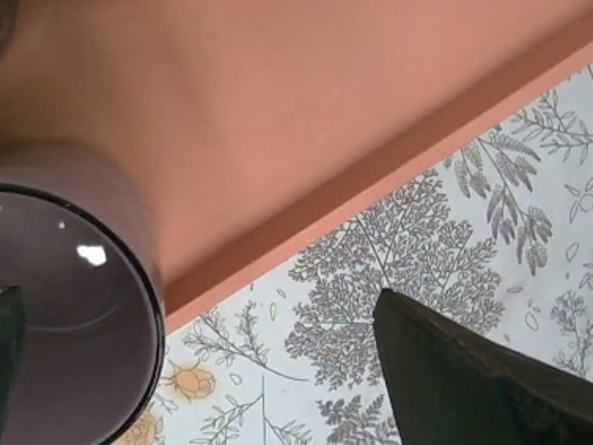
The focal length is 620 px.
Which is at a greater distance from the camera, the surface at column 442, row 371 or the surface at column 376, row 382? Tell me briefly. the surface at column 376, row 382
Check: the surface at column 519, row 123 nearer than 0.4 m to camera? Yep.
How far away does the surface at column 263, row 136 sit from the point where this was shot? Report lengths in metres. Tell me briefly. Roughly 0.246 m from the viewpoint.
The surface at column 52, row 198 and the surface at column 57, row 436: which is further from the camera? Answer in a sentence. I'd go with the surface at column 57, row 436.
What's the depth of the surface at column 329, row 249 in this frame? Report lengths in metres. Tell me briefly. 0.286 m, roughly.
